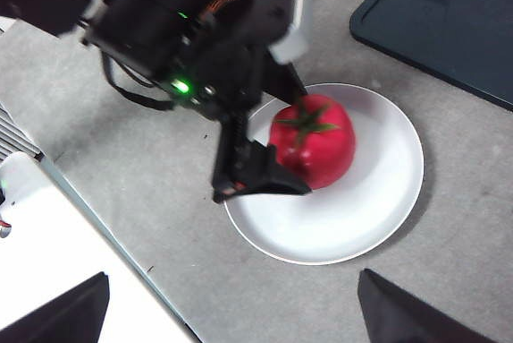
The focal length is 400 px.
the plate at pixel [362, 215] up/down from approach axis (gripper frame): Down 8.2 centimeters
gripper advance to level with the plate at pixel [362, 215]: 22.1 centimeters
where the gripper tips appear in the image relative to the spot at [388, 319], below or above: Above
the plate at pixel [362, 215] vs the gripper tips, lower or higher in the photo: Higher
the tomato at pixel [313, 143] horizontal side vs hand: Right
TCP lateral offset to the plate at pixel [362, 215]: Right 11.4 centimeters
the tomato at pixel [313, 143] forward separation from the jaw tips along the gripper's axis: 22.2 centimeters
